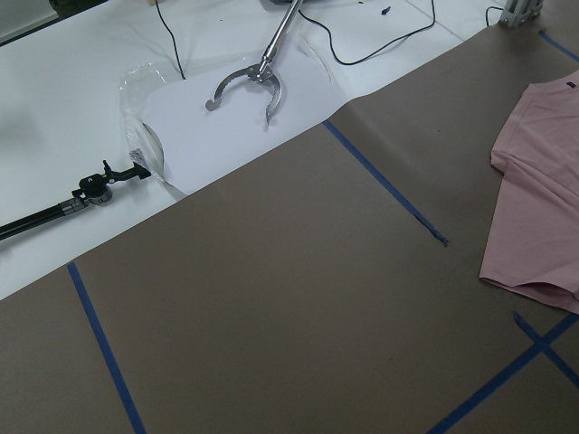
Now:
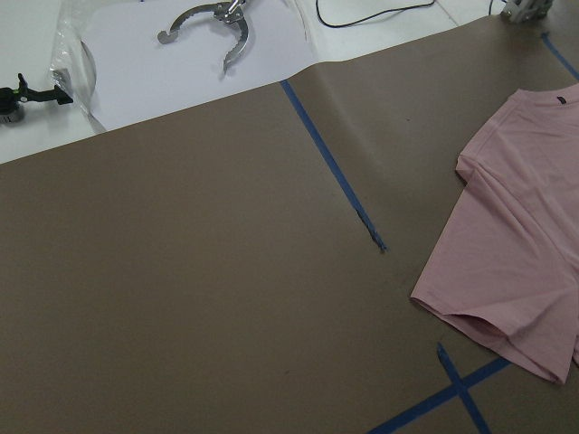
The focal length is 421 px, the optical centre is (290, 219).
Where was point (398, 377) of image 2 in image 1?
[486, 347]
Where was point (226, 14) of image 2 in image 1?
[258, 75]
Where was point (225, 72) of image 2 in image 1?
[268, 123]
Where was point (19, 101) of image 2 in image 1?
[107, 183]
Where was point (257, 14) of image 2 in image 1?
[283, 69]
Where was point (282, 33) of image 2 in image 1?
[309, 80]
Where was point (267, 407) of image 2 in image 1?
[380, 390]
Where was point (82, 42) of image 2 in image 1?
[144, 124]
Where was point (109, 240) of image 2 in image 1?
[218, 278]
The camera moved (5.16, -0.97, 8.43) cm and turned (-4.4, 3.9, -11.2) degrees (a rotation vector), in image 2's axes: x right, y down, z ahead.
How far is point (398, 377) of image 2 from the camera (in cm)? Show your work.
Same point in image 1: (486, 347)
Lens distortion: small
With the camera's turn undone = (486, 347) rotated by (4.4, -3.9, 11.2) degrees = (425, 341)
Parallax in y = 341 - 377 = -36 px
Pixels from centre = 341 - 219 = 122 px
Depth = (focal length * move down - pixels from centre * move ahead) / parallax = (421 * (-0.97) - 122 * 8.43) / (-36) = (-408.37 - 1028.46) / (-36) = -1436.83 / (-36) = 39.9 cm
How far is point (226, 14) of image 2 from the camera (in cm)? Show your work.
Same point in image 1: (258, 75)
Lens distortion: small
With the camera's turn undone = (258, 75) rotated by (4.4, -3.9, 11.2) degrees = (261, 31)
Parallax in x = 261 - 226 = 35 px
Pixels from centre = 261 - 290 = -29 px
Depth = (focal length * move right - pixels from centre * move ahead) / parallax = (421 * 5.16 - (-29) * 8.43) / 35 = (2172.36 - (-244.47)) / 35 = 2416.83 / 35 = 69.1 cm
